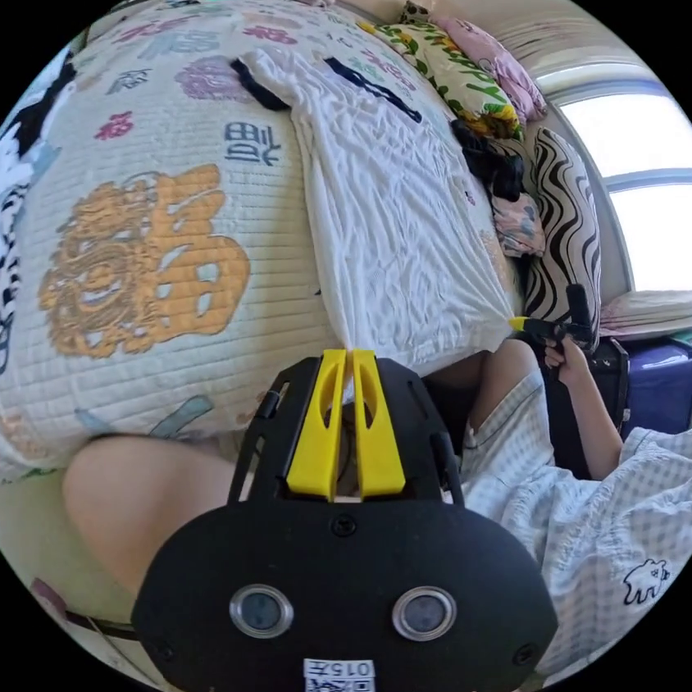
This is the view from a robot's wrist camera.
[request] Estimate depth: pixel (146,389).
[reply] 6.2 inches
[request] Is pixel (498,486) more distant from the camera than 5 inches?
[reply] yes
[request] So how far is pixel (533,222) from pixel (196,245)?
[reply] 42.4 inches
[request] Tell me the distance from the camera to pixel (170,339).
[reply] 6.8 inches
[request] So which is further, pixel (533,222) or pixel (192,442)?
[reply] pixel (533,222)
[request] How much extra distance from the camera does pixel (471,499) have compared with pixel (196,245)?
[reply] 4.2 inches
[request] Estimate the distance that separates pixel (471,499) and pixel (498,486).
[reply] 2.3 inches
